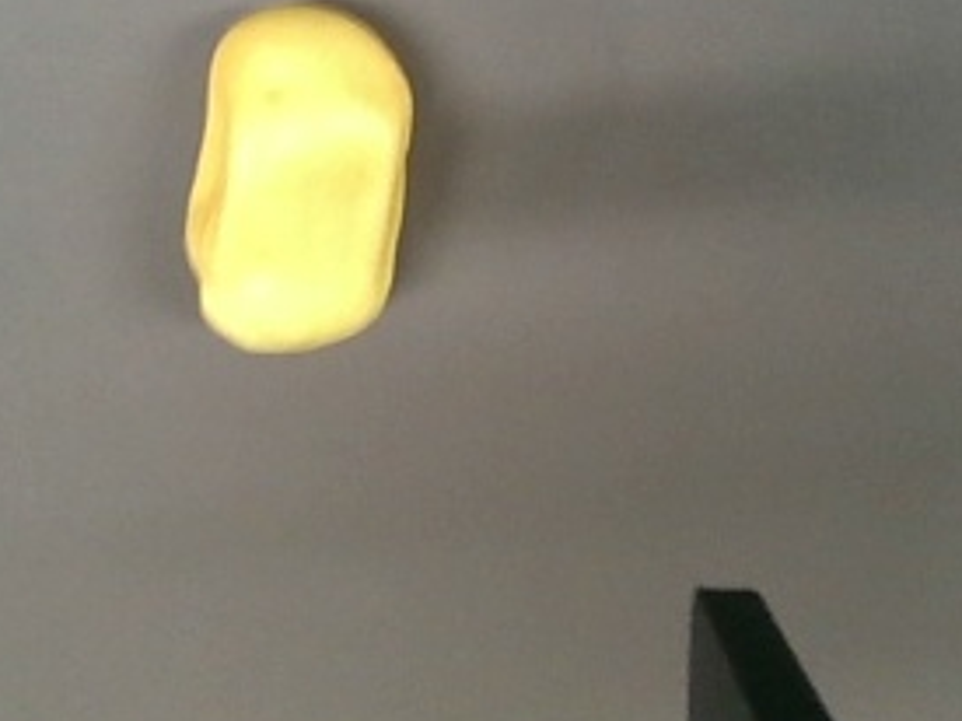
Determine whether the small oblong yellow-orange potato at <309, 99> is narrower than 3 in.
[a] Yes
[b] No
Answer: [a]
